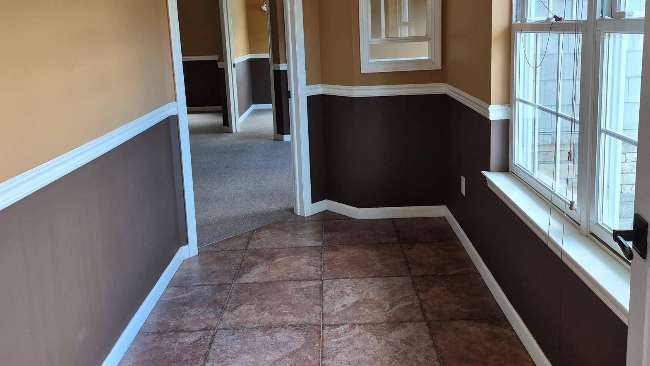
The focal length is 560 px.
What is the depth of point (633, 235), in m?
1.171
